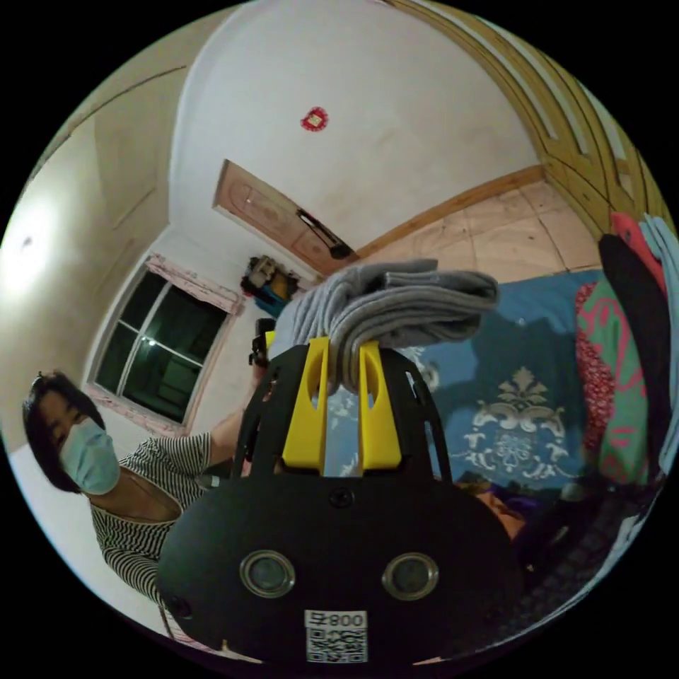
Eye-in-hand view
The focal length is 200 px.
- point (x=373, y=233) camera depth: 2.24 m
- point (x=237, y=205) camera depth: 2.09 m
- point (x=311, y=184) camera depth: 1.75 m
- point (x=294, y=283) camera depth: 3.34 m
